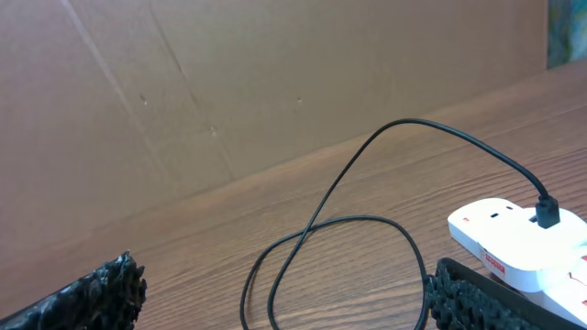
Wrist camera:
From the end effector fingertips to the plug it is 22.3 cm.
